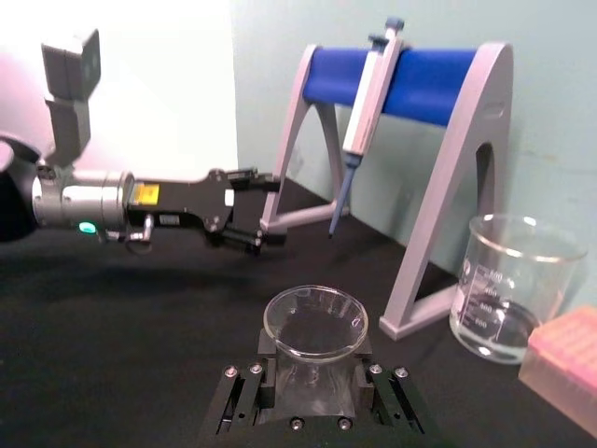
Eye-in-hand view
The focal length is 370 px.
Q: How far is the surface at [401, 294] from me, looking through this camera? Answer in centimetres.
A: 36.1 cm.
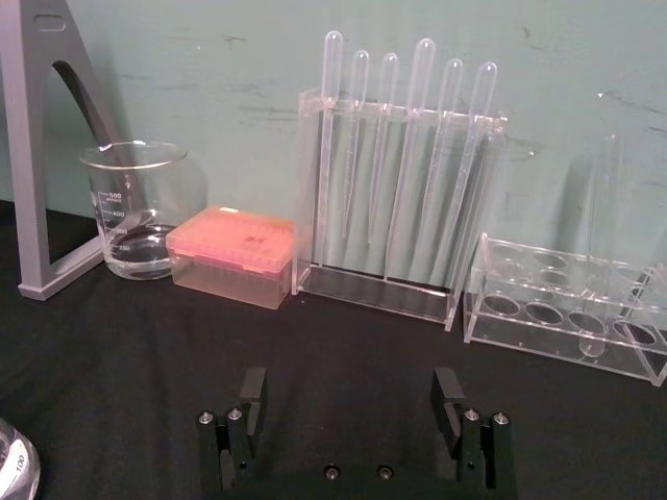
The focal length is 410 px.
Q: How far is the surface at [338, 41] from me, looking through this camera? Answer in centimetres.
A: 34.5 cm.
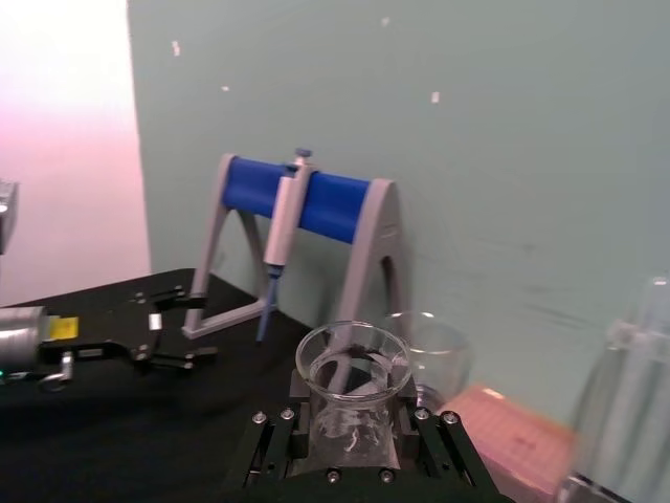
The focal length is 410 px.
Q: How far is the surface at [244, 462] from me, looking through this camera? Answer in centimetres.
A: 12.2 cm.
